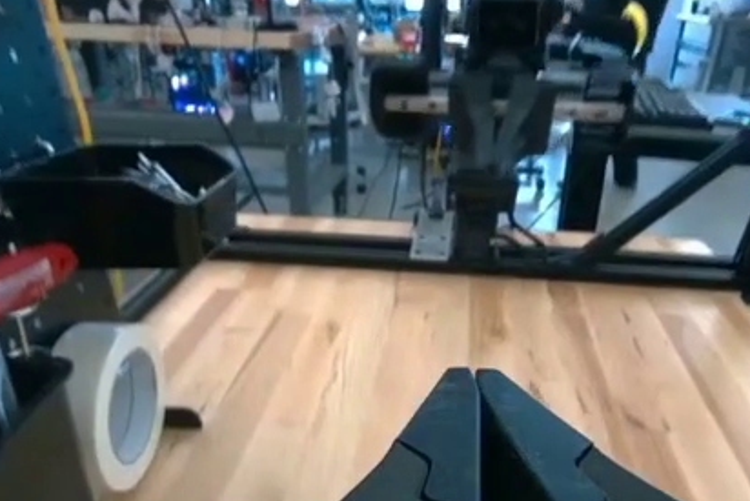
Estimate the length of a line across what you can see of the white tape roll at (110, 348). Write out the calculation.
Actual size ~ 11.5 cm
Opposite edges: (98, 322), (139, 477)
Size in pixels = sqrt((139 - 98)**2 + (477 - 322)**2) = 160 px
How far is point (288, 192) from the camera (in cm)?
236.3
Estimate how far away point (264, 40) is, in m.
1.999
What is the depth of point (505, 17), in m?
0.394
